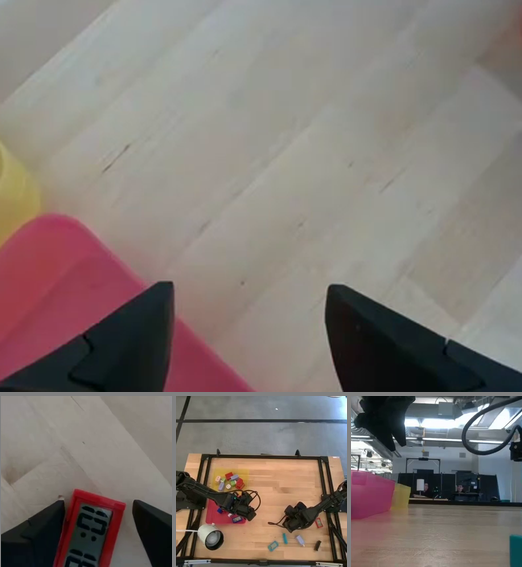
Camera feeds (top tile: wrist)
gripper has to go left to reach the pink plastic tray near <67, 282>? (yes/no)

Yes

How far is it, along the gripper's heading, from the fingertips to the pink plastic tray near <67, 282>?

Roughly 116 millimeters.

